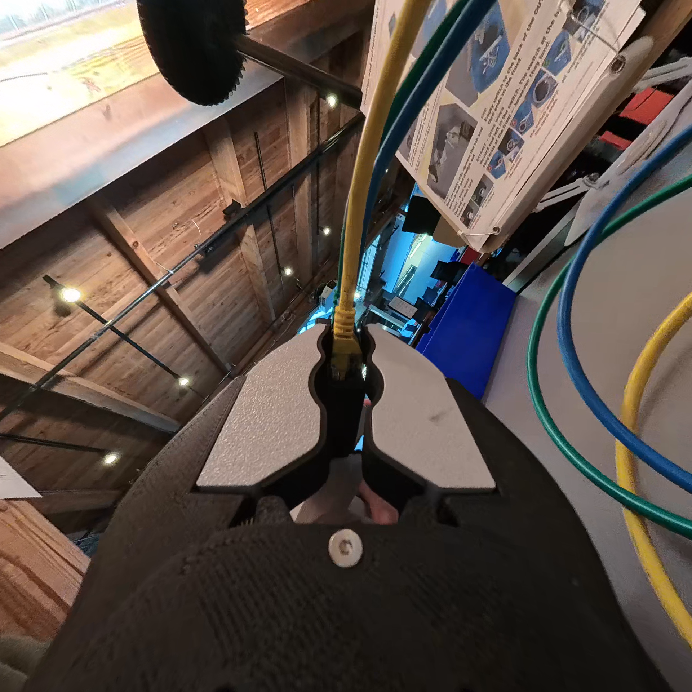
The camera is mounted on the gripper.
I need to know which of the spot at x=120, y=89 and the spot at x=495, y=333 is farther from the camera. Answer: spot at x=120, y=89
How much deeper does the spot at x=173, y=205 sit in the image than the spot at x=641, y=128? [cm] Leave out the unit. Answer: 151
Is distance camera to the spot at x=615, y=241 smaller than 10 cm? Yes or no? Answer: No
